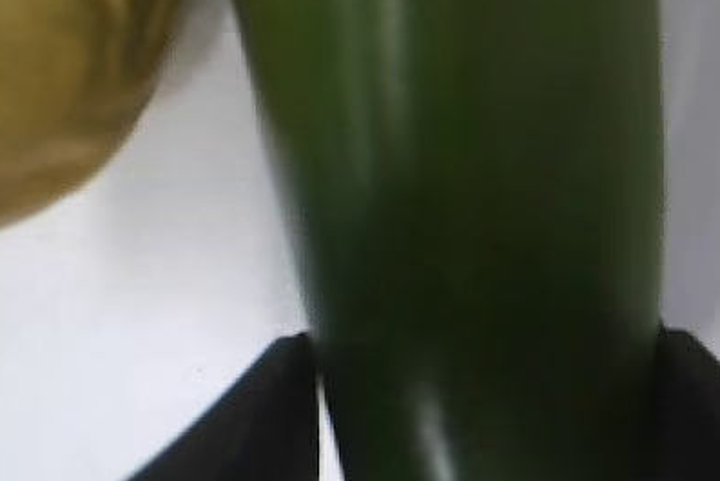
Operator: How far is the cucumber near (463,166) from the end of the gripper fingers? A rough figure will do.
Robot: ~4 centimeters
